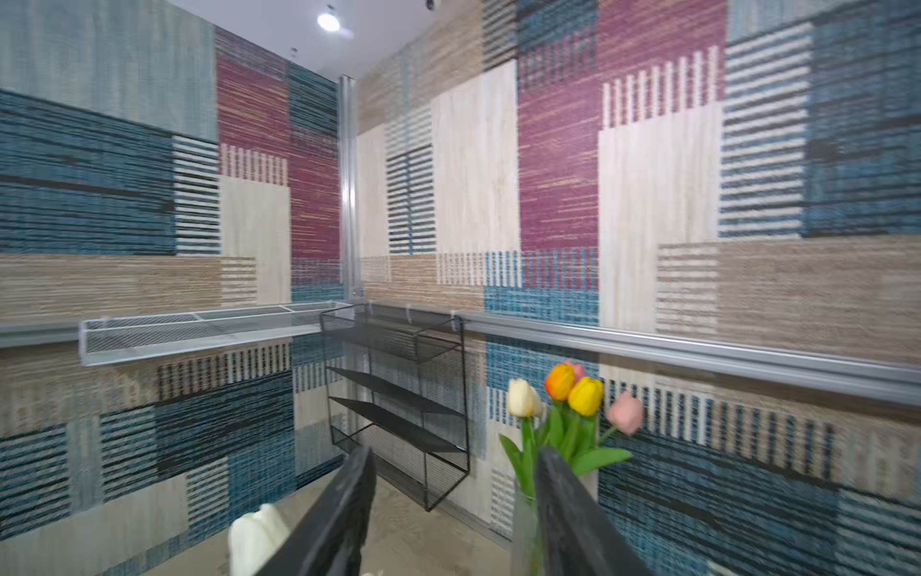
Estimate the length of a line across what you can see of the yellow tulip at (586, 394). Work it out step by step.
Real size ~ 4.3 cm
Edges: (578, 412), (594, 379)
Apparent size = sqrt((594 - 578)**2 + (412 - 379)**2) = 37 px
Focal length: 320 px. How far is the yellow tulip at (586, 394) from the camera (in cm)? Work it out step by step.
Distance from the camera = focal length * real size / apparent size = 320 * 4.3 / 37 = 37.2 cm
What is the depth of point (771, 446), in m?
0.390
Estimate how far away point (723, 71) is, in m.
0.384
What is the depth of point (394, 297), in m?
0.806
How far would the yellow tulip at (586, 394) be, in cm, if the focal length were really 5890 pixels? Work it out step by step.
Distance from the camera = focal length * real size / apparent size = 5890 * 4.3 / 37 = 684.5 cm
